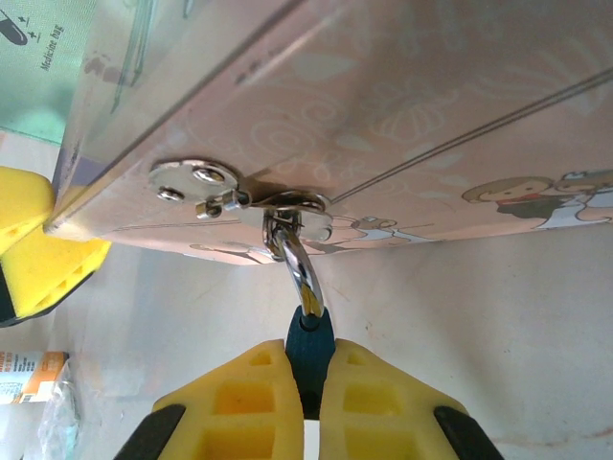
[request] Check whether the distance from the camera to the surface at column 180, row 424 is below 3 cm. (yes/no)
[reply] no
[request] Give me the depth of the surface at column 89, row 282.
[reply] 43.6 cm
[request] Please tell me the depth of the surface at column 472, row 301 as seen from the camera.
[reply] 10.0 cm
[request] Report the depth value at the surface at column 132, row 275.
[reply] 31.7 cm
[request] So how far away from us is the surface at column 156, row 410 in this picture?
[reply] 6.4 cm
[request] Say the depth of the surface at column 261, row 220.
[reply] 8.4 cm
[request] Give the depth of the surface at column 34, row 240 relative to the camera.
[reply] 17.8 cm
